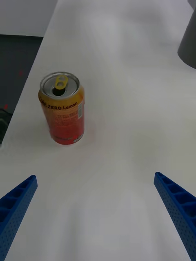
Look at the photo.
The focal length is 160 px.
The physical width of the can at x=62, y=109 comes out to 6.0 cm.
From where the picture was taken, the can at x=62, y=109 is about 21.5 cm away.
